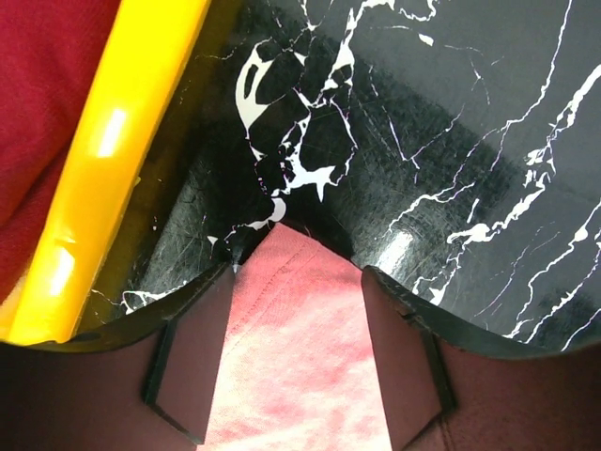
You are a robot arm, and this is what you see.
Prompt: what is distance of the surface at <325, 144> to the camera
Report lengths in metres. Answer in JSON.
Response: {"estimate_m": 0.140}

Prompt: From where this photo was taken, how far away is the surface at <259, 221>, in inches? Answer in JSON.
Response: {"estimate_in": 5.8}

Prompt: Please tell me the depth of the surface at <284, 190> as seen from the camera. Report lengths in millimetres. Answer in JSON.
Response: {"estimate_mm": 144}

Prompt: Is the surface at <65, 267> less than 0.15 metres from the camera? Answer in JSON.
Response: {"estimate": true}

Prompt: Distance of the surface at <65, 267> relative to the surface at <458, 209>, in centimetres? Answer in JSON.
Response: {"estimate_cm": 14.6}

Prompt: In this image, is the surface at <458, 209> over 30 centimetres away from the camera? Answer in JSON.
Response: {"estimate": false}

